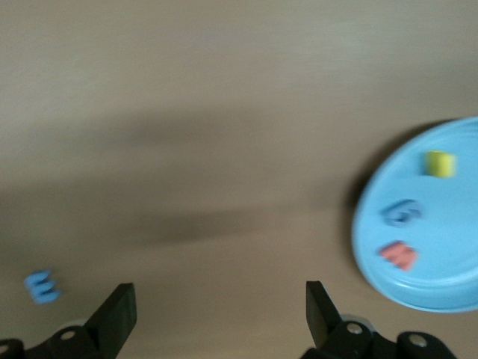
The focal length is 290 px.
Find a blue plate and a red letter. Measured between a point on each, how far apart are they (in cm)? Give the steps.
Blue plate: at (449, 247), depth: about 29.4 cm
Red letter: at (398, 256), depth: about 29.4 cm
Offset in the image plane: about 5.3 cm
Depth offset = 29.4 - 29.4 = 0.0 cm
Total distance = sqrt(offset in the image plane^2 + depth offset^2) = sqrt(5.3^2 + 0.0^2) = 5.3 cm
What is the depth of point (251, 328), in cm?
33.7
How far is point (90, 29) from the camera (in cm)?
24.3
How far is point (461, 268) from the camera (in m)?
0.30
